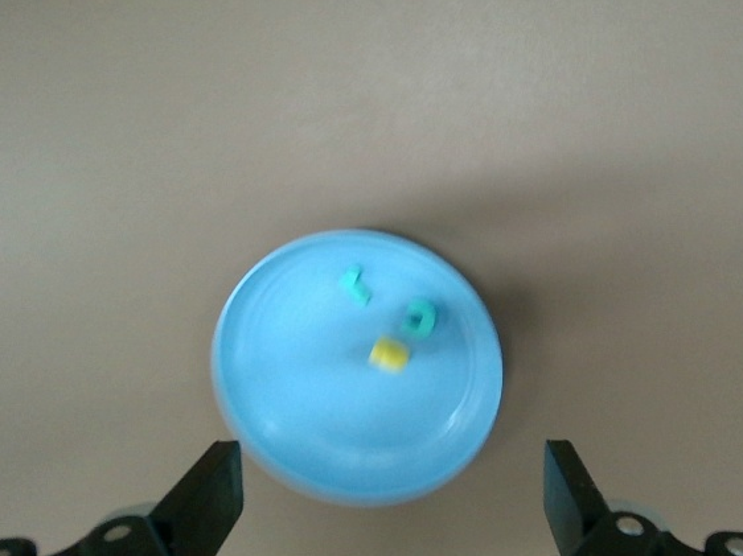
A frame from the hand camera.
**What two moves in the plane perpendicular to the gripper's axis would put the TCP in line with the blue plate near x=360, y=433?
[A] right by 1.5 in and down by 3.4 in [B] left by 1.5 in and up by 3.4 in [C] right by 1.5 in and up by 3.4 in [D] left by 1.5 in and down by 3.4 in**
[D]

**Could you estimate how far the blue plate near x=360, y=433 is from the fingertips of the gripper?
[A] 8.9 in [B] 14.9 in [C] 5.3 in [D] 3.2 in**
[A]

